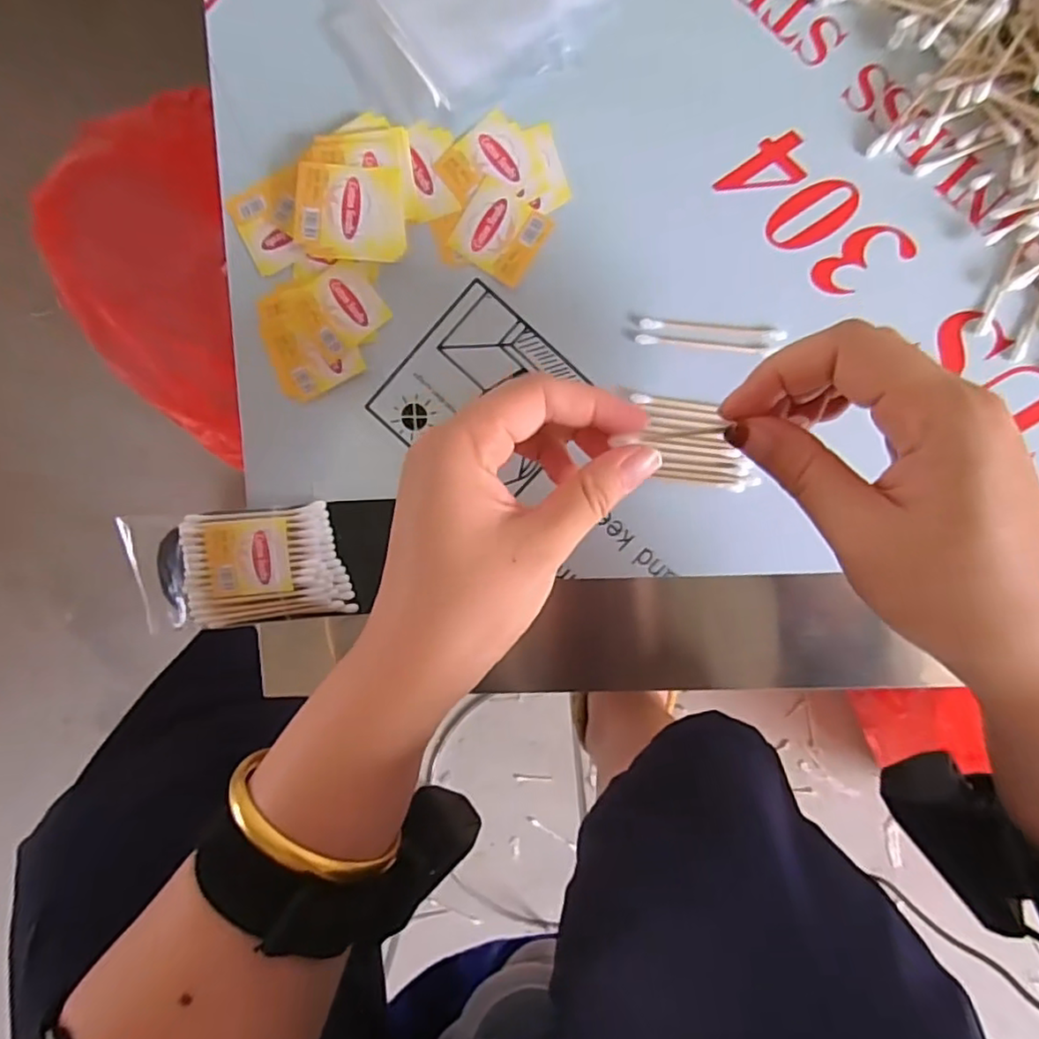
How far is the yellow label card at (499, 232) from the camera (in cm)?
31.8
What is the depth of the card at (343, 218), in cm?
31.4
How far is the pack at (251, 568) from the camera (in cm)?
33.6
